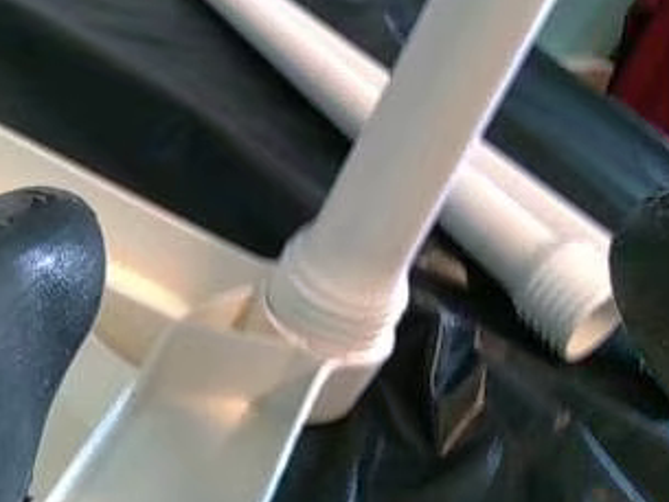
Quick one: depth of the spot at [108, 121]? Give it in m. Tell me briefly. Looks like 0.447 metres.
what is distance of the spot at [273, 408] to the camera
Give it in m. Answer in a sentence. It's 0.309 metres away.
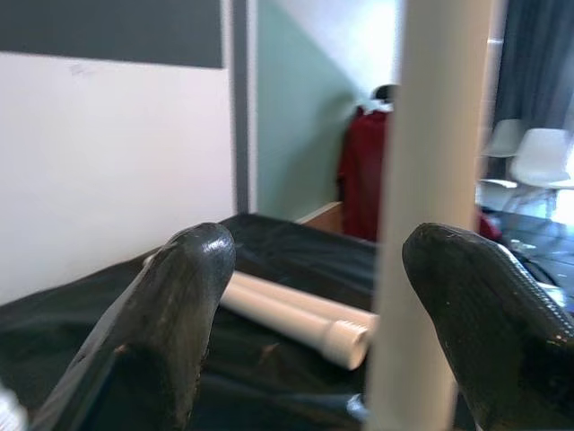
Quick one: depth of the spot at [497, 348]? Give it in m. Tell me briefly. Looks like 0.064 metres.
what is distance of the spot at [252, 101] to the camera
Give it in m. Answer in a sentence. It's 0.960 metres away.
